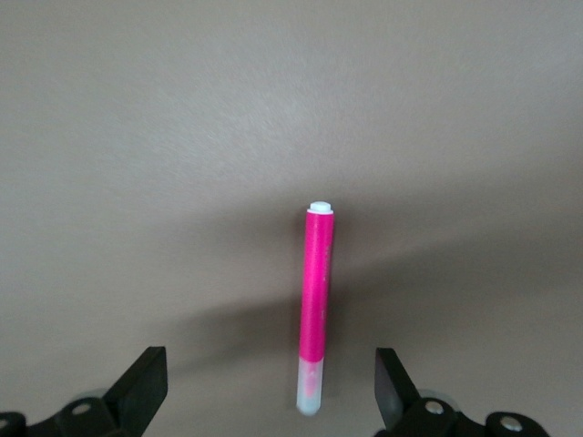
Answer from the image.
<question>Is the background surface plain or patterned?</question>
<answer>Plain, no pattern</answer>
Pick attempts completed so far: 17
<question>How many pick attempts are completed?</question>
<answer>17 pick attempts have been completed so far.</answer>
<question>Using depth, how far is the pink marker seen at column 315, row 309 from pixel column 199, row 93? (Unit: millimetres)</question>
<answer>around 140 millimeters</answer>
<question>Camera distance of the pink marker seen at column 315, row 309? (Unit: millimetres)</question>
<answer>around 206 millimeters</answer>
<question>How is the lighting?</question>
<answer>The lighting is dim and uneven, with soft shadows across the surface.</answer>
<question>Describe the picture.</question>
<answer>A pink marker with a whitish, translucent cap lies on a plain grey surface between two black gripper fingers.</answer>
